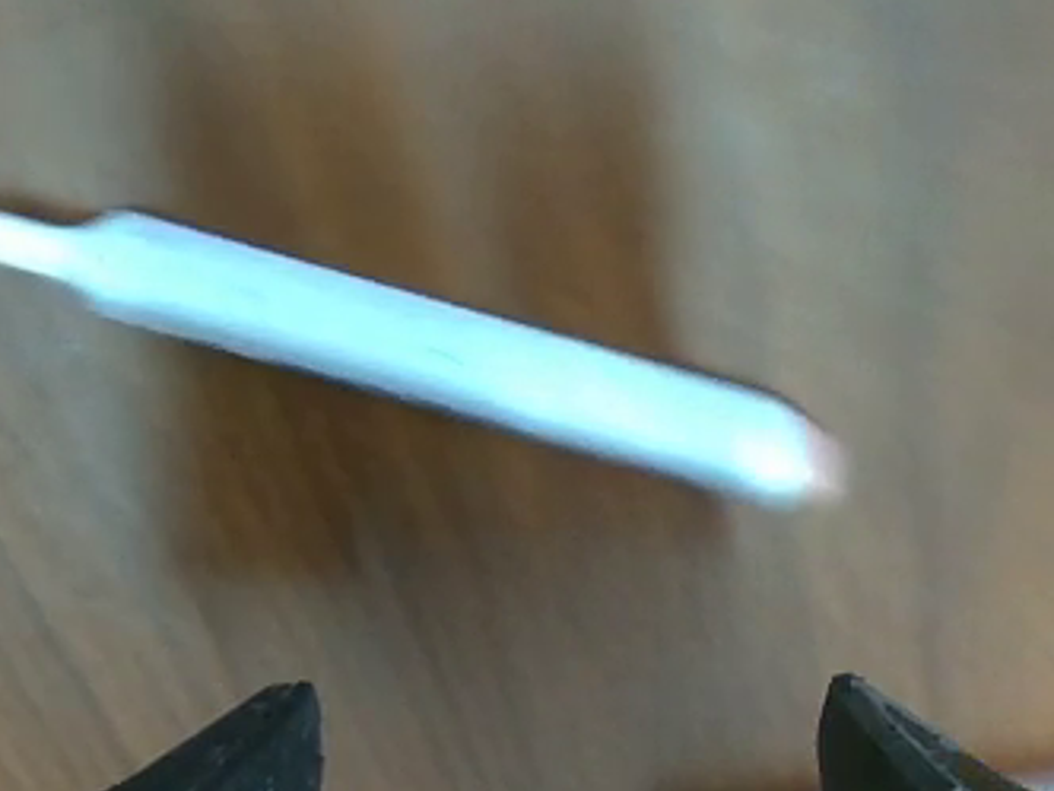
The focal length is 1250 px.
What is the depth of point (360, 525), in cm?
16.6
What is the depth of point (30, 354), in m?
0.150
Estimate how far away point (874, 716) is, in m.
0.124
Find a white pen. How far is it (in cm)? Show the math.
Pixel: (166, 277)
Opposite edges: (364, 387), (392, 289)
Apparent span = sqrt((392 - 364)**2 + (387 - 289)**2) = 102 px
Physical span ~ 1.2 cm
Distance = focal length * physical span / apparent span = 1250 * 1.2 / 102 = 14.7 cm
